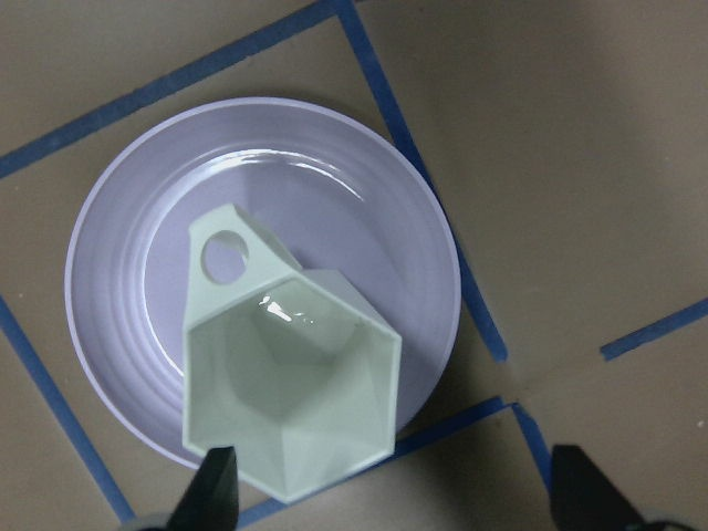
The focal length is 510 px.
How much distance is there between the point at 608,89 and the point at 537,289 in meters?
0.12

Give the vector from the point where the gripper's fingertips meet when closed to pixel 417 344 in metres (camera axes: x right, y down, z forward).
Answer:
(0.021, -0.014, 0.122)

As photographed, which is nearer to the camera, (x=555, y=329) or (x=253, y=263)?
(x=253, y=263)

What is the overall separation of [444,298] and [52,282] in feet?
0.70

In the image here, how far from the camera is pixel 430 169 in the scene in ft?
0.91

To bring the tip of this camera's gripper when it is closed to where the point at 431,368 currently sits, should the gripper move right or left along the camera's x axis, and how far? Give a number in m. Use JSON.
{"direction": "right", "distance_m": 0.027}

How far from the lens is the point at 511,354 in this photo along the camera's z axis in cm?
29.7

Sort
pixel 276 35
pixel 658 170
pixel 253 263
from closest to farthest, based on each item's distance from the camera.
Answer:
pixel 253 263 → pixel 276 35 → pixel 658 170

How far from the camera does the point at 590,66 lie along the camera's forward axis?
27.4cm

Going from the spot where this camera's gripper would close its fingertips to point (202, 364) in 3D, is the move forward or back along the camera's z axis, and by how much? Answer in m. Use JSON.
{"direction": "forward", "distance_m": 0.038}

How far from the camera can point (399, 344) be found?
0.18 metres

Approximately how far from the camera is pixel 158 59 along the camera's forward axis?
0.861 feet

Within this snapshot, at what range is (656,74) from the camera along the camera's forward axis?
27.6 centimetres

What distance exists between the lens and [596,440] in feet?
1.01

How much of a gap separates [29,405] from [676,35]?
1.350 feet

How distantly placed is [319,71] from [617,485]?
0.30m

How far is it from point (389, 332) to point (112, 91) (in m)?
0.20

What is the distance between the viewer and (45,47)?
259 millimetres

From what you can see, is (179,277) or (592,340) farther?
(592,340)

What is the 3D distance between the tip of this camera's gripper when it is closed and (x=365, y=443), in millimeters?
36

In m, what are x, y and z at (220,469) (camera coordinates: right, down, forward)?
(-0.035, 0.052, 0.130)

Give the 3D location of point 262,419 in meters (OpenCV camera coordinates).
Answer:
(-0.043, 0.070, 0.231)

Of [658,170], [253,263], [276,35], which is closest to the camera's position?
[253,263]

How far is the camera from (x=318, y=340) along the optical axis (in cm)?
28.5

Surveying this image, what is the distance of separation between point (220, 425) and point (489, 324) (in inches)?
6.32

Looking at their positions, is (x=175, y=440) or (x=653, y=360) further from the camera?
(x=653, y=360)

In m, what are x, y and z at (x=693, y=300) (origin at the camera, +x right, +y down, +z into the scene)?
(0.195, 0.021, 0.298)
